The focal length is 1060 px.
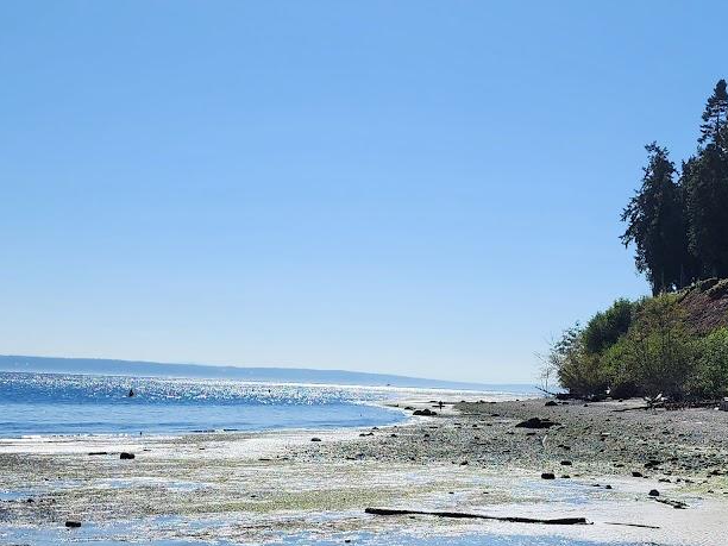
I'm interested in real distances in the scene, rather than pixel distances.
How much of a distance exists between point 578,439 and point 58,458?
20.5m

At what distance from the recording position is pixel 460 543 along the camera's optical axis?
18309mm

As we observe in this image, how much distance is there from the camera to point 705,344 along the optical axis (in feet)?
183

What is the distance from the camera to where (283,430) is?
199 ft

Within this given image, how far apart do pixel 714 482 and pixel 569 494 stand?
4.12 meters

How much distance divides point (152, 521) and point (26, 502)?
469 cm

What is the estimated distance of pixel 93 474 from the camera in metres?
31.9

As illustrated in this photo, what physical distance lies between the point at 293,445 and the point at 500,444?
9267mm

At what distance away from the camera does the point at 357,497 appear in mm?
25223

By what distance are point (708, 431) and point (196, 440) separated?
22.7m

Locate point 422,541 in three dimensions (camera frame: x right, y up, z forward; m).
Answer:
(1.04, -4.76, 18.46)

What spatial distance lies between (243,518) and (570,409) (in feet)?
144

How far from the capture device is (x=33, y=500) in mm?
24798

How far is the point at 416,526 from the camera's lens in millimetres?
20374

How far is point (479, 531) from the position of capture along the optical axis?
64.5 feet

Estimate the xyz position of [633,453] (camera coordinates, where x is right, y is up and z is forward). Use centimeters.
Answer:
(904, -610, 3531)

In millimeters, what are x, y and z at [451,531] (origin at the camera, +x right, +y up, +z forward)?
(1646, -4876, 19693)

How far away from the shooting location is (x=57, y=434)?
5244 centimetres
